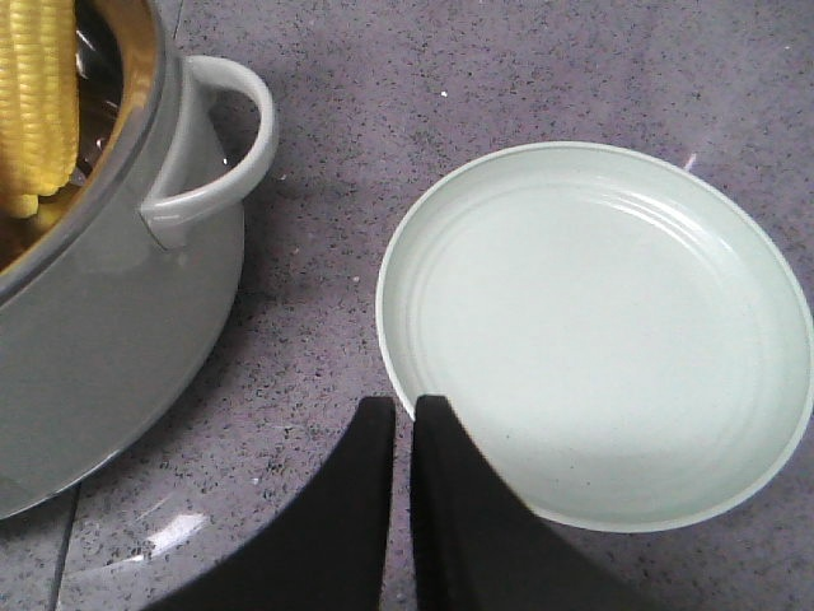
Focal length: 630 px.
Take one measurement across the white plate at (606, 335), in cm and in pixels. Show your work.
Actual span ~ 19.6 cm
Endpoints: (427, 192), (776, 471)
Span in the image = sqrt((776 - 427)**2 + (471 - 192)**2) = 447 px
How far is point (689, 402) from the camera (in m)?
0.290
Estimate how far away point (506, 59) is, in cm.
42.0
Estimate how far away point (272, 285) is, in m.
0.331
